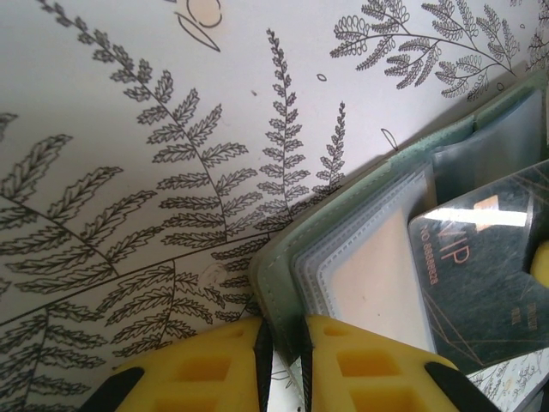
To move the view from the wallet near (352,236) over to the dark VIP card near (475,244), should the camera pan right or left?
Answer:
right
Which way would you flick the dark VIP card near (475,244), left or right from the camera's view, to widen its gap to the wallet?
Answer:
right
